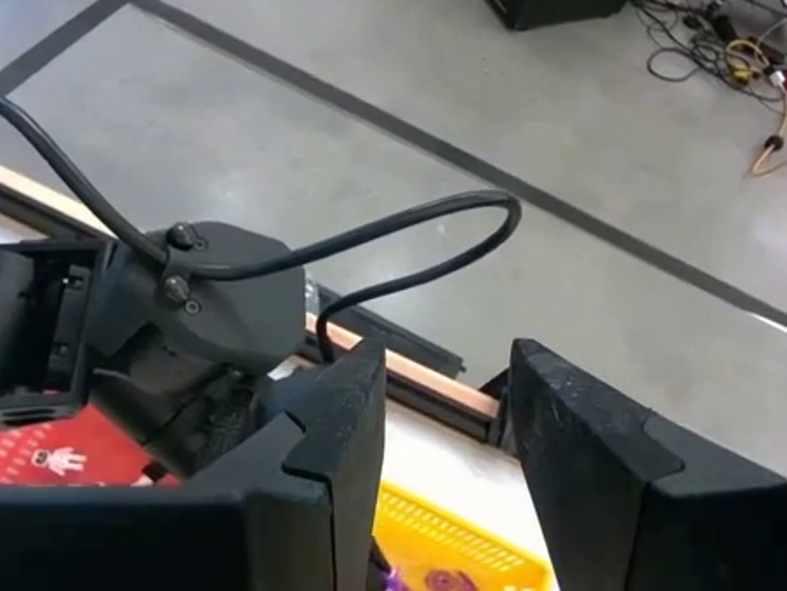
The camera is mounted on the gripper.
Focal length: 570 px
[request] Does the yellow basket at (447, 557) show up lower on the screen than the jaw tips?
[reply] Yes.
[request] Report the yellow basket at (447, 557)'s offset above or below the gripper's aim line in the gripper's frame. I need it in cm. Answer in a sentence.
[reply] The gripper's vertical error to the yellow basket at (447, 557), expressed in its own frame, is 31.1 cm down.
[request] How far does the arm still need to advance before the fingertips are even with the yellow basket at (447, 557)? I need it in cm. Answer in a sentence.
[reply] The forward offset of the yellow basket at (447, 557) from the gripper's fingertips along the tool axis is 24.7 cm.
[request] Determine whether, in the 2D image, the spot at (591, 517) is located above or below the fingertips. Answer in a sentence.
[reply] In the 2D image, the spot at (591, 517) is below the fingertips.
